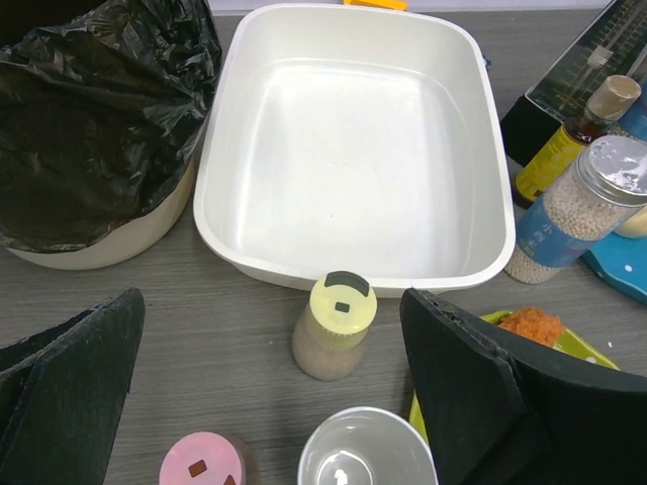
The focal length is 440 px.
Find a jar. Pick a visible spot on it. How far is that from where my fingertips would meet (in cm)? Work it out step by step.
Where the fingertips would meet: pixel (277, 297), depth: about 14.9 cm
Jar: pixel (613, 181), depth: about 30.6 cm
Ahead = object depth - fingertip depth = 30.6 - 14.9 = 15.7 cm
Right of the fingertips: about 23.4 cm
Down from the fingertips: about -6.2 cm
Total distance = sqrt(ahead^2 + right^2 + down^2) = sqrt(15.7^2 + 23.4^2 + (-6.2)^2) = 28.9 cm
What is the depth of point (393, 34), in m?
0.527
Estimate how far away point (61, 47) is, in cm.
21.7
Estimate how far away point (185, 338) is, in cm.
39.0
